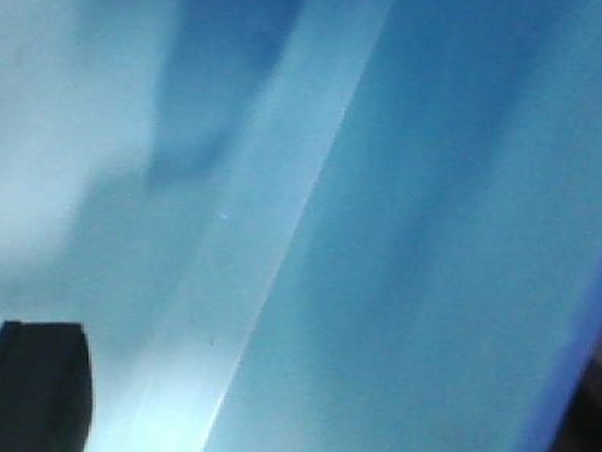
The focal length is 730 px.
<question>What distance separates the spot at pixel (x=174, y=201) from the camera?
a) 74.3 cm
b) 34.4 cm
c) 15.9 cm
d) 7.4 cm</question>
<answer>c</answer>
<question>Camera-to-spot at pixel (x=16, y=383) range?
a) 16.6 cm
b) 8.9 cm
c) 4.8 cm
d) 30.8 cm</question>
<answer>b</answer>
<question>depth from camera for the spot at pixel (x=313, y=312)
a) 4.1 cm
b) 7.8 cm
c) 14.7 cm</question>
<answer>c</answer>
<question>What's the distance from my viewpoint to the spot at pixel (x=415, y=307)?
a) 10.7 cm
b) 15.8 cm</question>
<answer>a</answer>
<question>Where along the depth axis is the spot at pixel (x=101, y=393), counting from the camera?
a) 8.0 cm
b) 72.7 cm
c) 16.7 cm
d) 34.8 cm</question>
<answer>c</answer>
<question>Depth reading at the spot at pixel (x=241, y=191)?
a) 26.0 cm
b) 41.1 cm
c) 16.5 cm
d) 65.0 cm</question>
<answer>c</answer>
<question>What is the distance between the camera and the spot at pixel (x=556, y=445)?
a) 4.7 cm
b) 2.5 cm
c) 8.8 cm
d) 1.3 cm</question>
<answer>c</answer>
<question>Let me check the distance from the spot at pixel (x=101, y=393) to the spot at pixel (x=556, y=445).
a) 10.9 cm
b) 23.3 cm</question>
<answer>a</answer>
